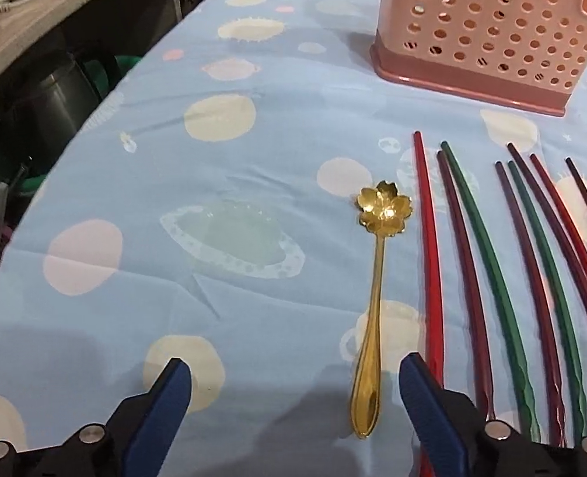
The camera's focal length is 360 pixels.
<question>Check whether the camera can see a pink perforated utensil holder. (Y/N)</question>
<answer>Y</answer>
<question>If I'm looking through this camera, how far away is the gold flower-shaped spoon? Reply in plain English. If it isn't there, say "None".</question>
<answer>Roughly 15.3 centimetres.</answer>
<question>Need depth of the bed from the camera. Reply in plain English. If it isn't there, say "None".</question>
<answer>None</answer>
